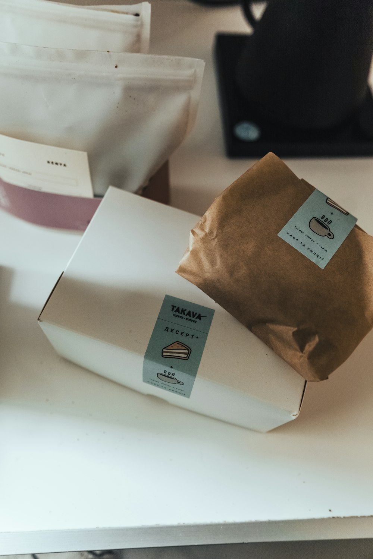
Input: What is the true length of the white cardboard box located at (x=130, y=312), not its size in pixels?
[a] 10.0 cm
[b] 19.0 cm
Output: [b]
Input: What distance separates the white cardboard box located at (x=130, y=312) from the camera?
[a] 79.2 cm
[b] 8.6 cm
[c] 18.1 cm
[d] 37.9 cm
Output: [d]
